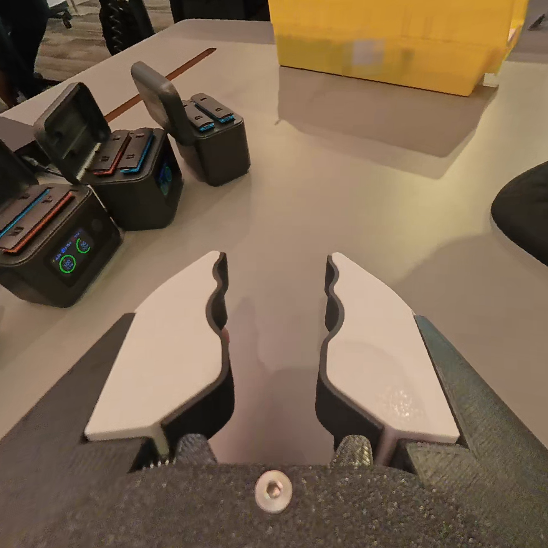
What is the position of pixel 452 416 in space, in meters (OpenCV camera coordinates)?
(0.037, 0.030, 0.064)

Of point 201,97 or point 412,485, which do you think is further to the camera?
point 201,97

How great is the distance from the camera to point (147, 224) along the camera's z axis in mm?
256

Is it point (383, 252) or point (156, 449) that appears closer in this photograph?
point (156, 449)

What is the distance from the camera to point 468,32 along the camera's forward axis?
0.31 meters

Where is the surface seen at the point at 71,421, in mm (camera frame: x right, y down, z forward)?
(-41, 30, 62)

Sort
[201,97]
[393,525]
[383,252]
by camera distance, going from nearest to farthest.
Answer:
[393,525]
[383,252]
[201,97]

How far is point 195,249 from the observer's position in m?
0.24

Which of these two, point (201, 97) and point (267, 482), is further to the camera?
point (201, 97)

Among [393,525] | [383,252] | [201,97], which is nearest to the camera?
[393,525]

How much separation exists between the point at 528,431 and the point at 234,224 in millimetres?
227

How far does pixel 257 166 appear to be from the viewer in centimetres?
30.9

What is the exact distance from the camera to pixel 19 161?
221mm

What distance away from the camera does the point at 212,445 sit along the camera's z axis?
0.516 feet

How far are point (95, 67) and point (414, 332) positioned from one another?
0.66 metres

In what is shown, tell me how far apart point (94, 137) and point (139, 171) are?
0.231 ft

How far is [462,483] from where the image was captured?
53 mm

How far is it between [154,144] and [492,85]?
1.308 ft

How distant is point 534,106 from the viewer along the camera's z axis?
33.4cm

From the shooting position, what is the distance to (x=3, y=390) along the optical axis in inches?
7.28

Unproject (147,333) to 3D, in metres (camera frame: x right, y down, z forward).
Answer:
(-0.034, 0.016, 0.084)

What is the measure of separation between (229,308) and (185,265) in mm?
55

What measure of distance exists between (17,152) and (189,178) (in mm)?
175
